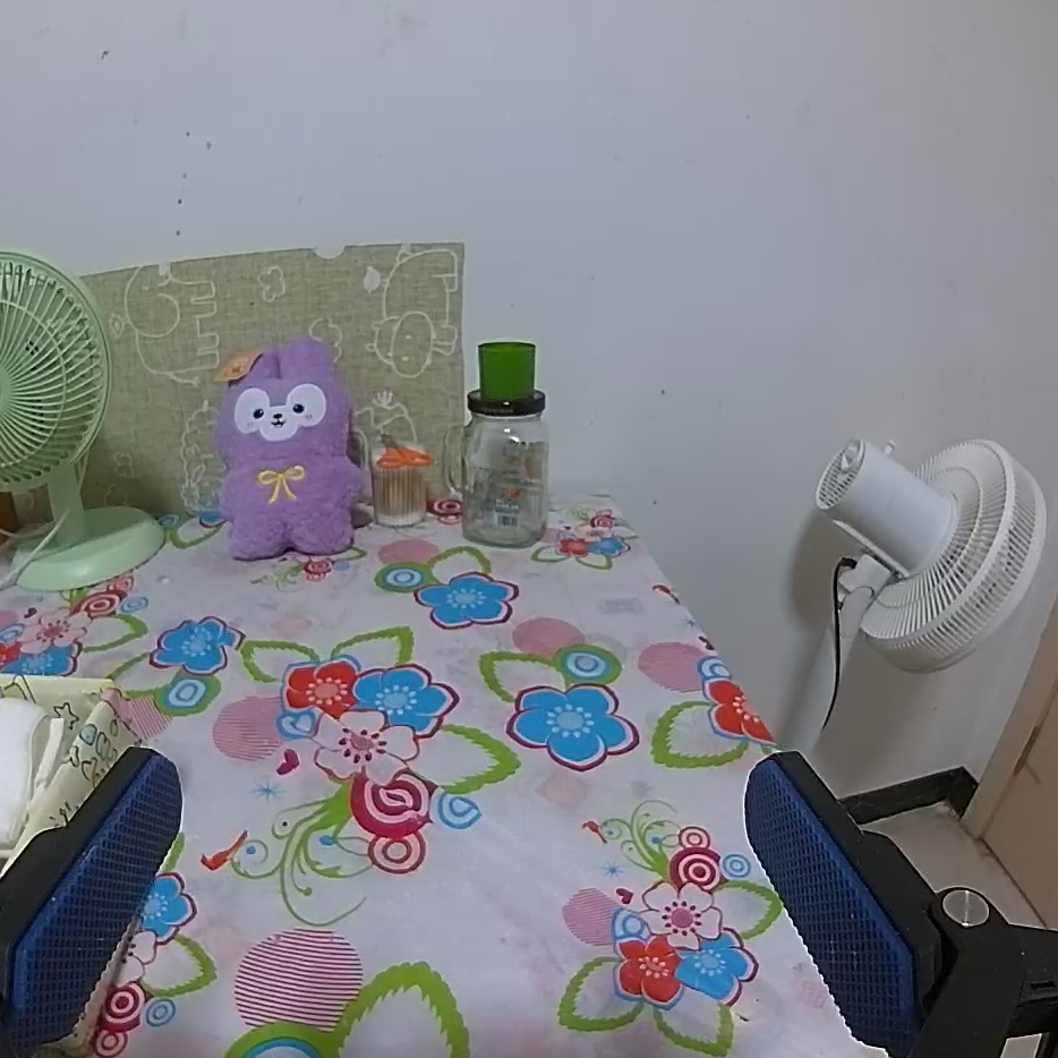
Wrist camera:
The true width of the purple plush toy is 5.2 inches.
From the floral tablecloth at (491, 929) to the green fan at (3, 395) it is 20.8 inches.
